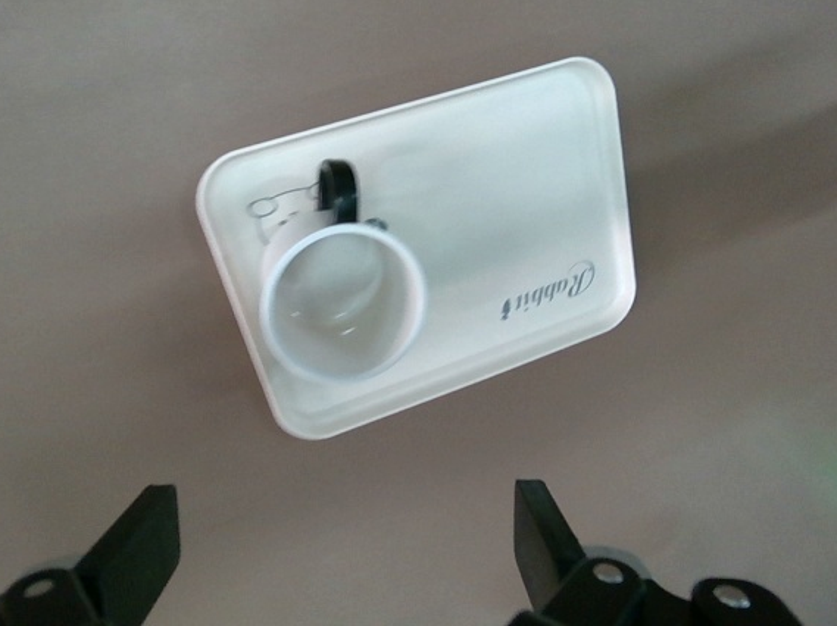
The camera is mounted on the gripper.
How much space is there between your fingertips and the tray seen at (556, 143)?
approx 34.0 centimetres
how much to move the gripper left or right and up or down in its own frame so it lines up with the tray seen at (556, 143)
right 13.8 centimetres, then up 14.1 centimetres
